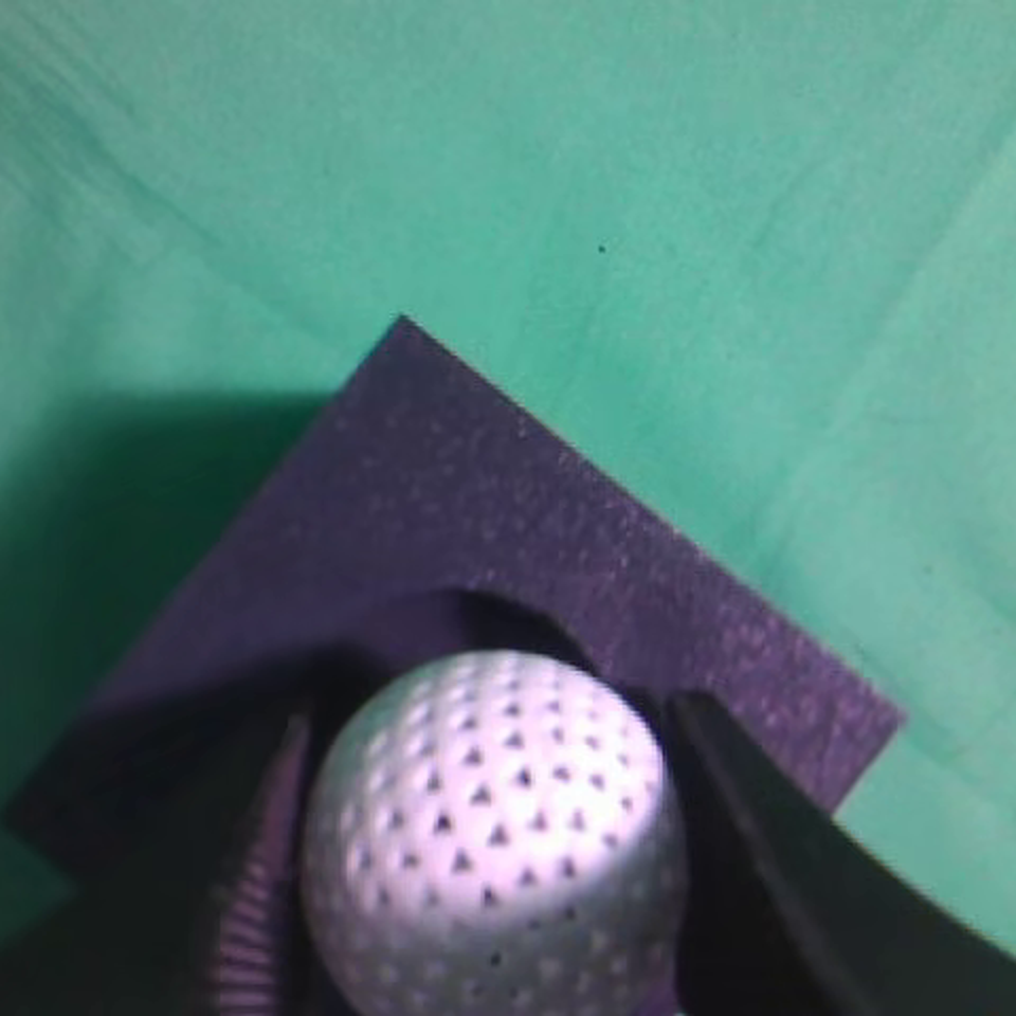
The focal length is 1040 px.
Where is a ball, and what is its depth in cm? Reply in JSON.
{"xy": [492, 837], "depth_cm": 9.1}
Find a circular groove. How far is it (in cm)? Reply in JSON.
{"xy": [523, 614], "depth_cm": 12.7}
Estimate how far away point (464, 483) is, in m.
0.129
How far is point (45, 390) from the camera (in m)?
0.217
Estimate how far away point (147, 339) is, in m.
0.217
